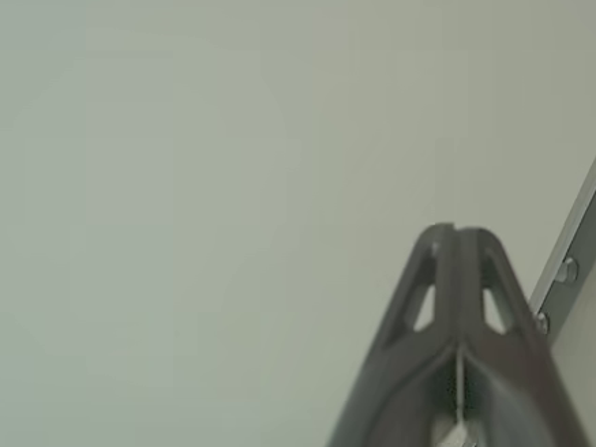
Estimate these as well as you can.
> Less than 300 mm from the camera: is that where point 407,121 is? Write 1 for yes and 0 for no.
0
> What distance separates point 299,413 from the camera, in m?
0.899 m.
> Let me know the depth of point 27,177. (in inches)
That's 27.5 in.
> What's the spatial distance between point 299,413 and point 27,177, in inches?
17.2 in
